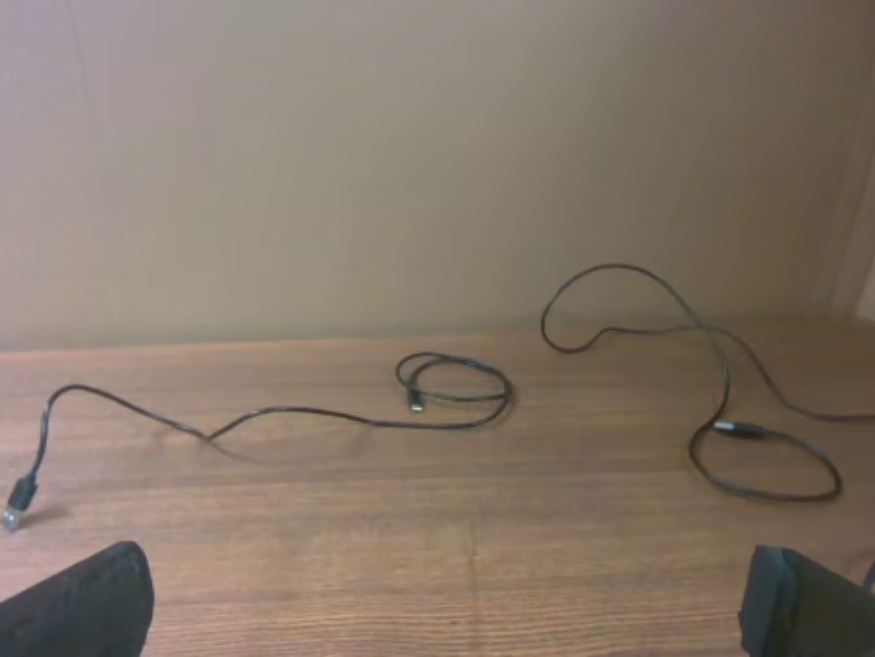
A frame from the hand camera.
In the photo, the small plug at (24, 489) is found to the left of the gripper.
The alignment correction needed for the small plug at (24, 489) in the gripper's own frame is 10.5 inches to the left and 6.6 inches down.
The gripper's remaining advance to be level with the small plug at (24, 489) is 9.3 inches.
